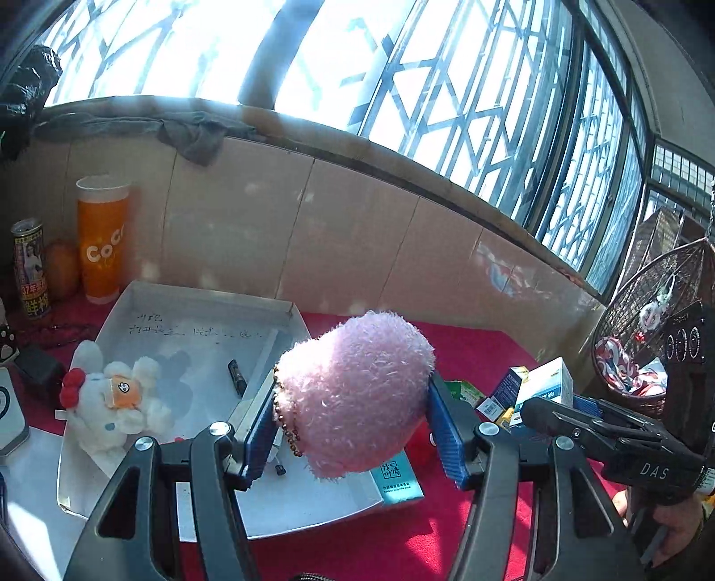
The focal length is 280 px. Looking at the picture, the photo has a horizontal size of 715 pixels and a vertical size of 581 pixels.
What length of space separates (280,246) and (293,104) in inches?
11.12

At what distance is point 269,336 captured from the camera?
1.233ft

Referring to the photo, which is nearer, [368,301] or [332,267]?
[332,267]

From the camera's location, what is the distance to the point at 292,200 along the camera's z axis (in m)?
0.378

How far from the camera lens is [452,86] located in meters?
0.566

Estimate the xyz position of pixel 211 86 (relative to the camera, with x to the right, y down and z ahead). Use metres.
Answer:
(-0.278, -0.423, 0.357)

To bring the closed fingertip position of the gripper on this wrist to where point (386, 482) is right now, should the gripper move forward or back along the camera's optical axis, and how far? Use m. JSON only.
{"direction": "forward", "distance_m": 0.077}

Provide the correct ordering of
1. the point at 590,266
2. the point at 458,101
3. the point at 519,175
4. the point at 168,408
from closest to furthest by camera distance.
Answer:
the point at 168,408, the point at 458,101, the point at 519,175, the point at 590,266

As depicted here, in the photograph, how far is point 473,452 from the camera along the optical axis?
6.9 centimetres

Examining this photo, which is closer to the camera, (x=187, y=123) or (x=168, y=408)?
(x=168, y=408)

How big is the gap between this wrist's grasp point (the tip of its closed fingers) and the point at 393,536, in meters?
0.183

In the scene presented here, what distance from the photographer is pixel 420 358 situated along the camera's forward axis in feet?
0.358

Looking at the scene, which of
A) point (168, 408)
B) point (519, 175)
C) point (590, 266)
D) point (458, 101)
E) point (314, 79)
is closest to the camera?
point (168, 408)

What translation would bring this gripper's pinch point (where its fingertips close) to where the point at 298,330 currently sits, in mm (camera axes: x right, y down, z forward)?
(-76, 3, 244)

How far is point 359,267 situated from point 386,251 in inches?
2.25

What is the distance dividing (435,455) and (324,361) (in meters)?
0.265

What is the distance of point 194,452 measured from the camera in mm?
62

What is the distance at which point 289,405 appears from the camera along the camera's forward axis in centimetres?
9.4

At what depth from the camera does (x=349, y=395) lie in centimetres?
9.4

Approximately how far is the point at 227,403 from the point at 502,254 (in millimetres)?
668

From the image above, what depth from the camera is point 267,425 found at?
9.0 cm

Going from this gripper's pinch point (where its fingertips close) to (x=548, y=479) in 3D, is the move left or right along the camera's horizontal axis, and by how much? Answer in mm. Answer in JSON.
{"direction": "right", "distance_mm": 58}

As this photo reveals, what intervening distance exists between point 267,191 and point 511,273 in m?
0.647

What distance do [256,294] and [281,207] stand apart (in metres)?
0.148

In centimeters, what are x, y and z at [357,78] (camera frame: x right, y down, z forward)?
(0.8, -45.8, 42.4)

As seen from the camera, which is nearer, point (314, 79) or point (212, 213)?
point (212, 213)

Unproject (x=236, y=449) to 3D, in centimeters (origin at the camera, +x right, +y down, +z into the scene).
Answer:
(-3.6, 4.4, 7.0)
